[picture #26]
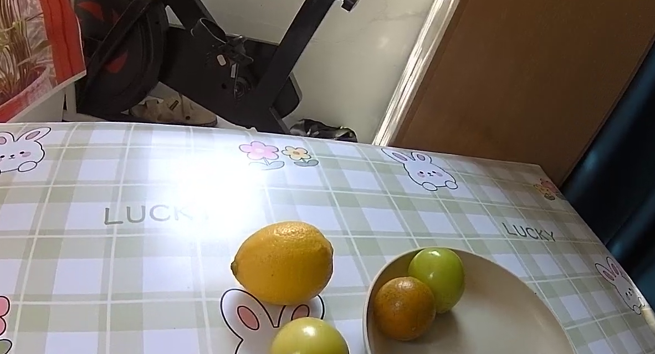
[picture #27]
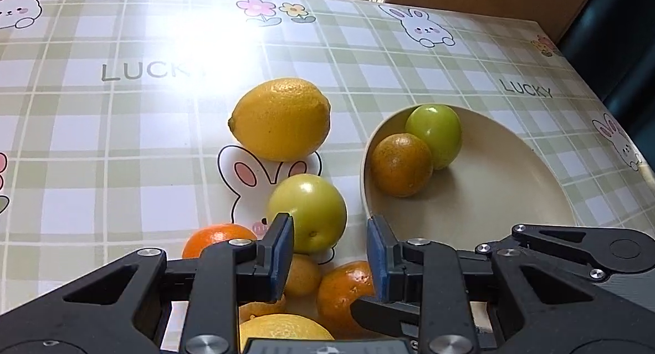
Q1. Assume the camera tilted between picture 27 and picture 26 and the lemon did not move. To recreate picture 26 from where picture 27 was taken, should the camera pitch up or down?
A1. up

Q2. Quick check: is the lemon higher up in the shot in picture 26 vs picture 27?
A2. no

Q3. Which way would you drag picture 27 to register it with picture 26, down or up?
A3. down

